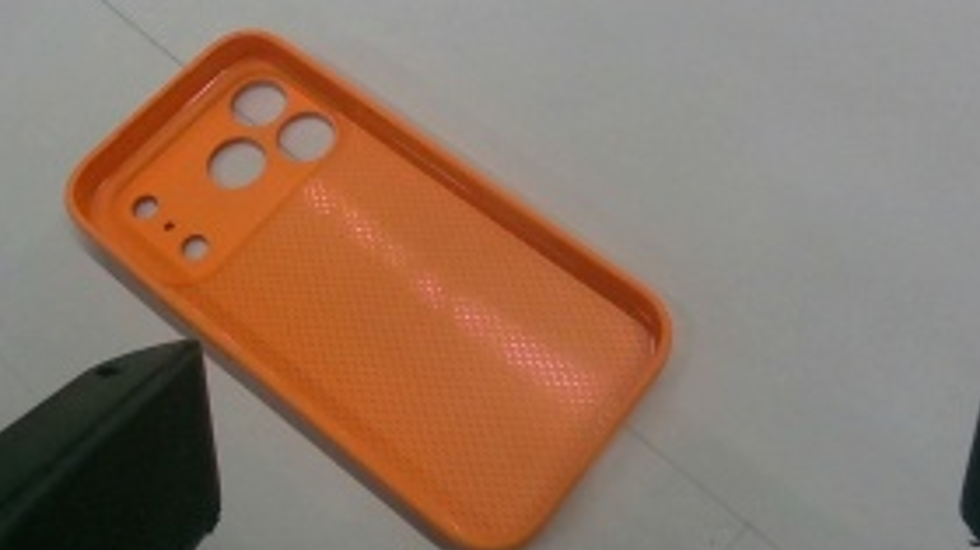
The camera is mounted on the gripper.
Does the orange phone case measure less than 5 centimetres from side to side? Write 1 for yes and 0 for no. 0
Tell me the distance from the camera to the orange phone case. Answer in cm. About 19.7 centimetres from the camera.
